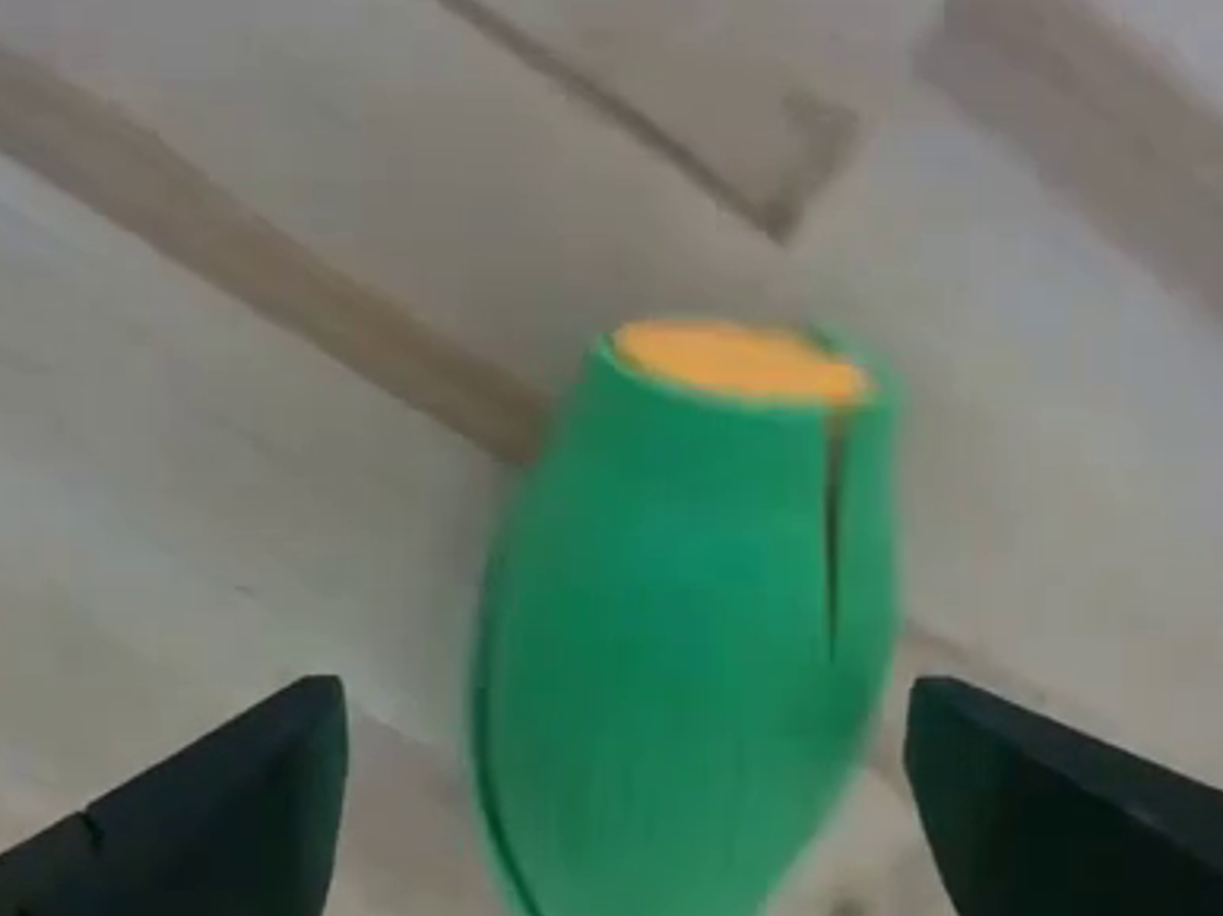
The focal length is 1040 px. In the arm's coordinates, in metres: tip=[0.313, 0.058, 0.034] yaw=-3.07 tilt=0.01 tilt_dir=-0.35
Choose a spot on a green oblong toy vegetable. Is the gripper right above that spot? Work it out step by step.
Green oblong toy vegetable: pixel (689, 657)
Spot straight below the gripper: (658, 710)
Error right in the picture ≈ 0.003 m
Error up in the picture ≈ 0.007 m
Picture right, in the arm's axes = (cos(yaw), sin(yaw)) = (cos(-3.07), sin(-3.07)) = (-0.997, -0.072)
Picture up, in the arm's axes = (-sin(yaw), cos(yaw)) = (0.072, -0.997)
Move = error right · picture right + error up · picture up = 0.003 · (-0.997, -0.072) + 0.007 · (0.072, -0.997) = (-0.002, -0.007) m
Target = tip + move = (0.313, 0.058) + (-0.002, -0.007) = (0.311, 0.051) m
Length of the move = √((-0.002)² + (-0.007)²) = 0.007 m
Lined up (within 0.02 m)? 0.007 < 0.02, so yes
